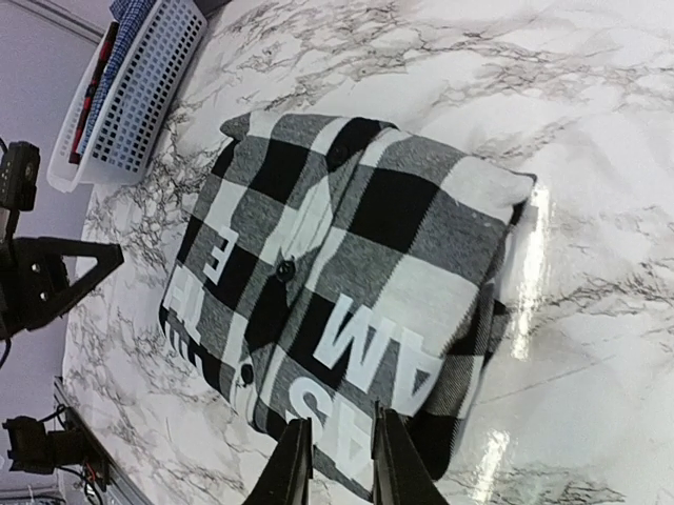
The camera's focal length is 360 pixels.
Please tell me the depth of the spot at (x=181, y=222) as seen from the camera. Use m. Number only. 0.381
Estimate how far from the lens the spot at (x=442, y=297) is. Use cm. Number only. 14.8
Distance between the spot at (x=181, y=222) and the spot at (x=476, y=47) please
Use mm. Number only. 336
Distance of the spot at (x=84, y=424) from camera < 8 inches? Nope.
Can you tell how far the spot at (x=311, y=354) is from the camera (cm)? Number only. 17.7
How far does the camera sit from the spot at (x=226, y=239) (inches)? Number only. 9.3
